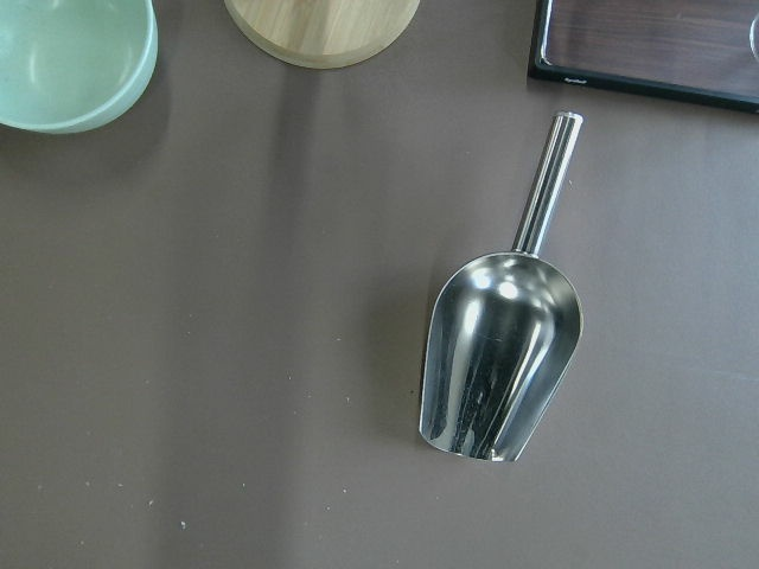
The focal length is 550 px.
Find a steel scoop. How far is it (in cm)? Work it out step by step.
Pixel: (504, 356)
Edges: (467, 264), (581, 313)
Size in pixels = √((581 − 467)² + (313 − 264)²) = 124 px
Real size ≈ 8.0 cm
Distance = focal length × real size ÷ size in pixels = 550 × 8.0 ÷ 124 = 35.5 cm
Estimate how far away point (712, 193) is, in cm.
40.5
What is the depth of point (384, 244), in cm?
39.5
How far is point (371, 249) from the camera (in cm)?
39.4
